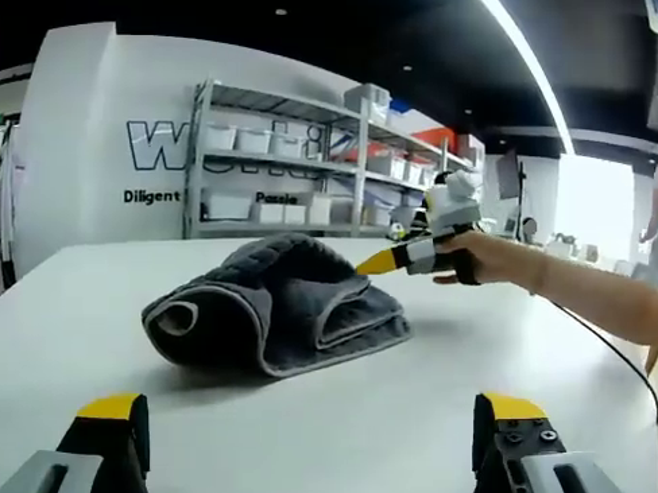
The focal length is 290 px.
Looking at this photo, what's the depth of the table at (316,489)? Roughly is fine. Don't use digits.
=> Twelve centimetres.
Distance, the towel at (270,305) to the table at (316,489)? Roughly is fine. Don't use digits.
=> Fifteen centimetres.
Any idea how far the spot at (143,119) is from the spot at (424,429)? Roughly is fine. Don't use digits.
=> Two hundred seventy-eight centimetres.
